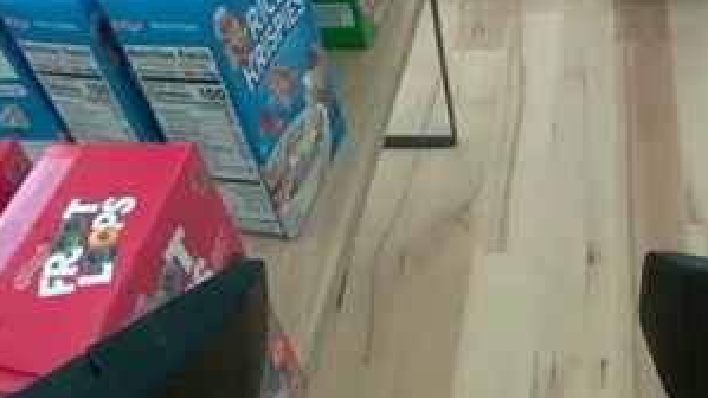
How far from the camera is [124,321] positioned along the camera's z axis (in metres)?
0.169

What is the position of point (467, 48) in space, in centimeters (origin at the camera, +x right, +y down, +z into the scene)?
(9.7, -12.9, 64.7)

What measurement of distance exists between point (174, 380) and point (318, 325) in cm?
22.6

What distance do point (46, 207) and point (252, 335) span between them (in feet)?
0.352

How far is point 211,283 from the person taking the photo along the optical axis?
9.8cm

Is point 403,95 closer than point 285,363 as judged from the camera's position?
No

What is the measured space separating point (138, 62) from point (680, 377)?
230 millimetres

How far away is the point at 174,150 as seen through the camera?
0.196 meters

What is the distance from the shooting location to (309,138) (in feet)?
1.082

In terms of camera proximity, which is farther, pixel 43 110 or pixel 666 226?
pixel 666 226

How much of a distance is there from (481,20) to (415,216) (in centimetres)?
23.5

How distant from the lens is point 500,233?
0.501 m

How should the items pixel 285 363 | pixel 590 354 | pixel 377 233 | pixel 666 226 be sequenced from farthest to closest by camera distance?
pixel 377 233 > pixel 666 226 > pixel 590 354 > pixel 285 363

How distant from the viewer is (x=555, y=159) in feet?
1.754

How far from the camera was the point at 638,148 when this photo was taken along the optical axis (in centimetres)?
52.7

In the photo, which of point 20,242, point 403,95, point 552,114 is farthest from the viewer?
point 403,95

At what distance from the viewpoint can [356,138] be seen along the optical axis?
1.207 feet

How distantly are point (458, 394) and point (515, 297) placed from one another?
0.073 m

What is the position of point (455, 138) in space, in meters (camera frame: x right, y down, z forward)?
(0.077, -0.046, 0.571)

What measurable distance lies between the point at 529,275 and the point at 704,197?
0.128 metres

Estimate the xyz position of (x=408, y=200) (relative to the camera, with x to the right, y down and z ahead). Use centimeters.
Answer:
(3.9, 0.0, 53.9)

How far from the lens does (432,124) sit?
1.928 feet

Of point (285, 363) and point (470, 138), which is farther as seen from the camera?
point (470, 138)
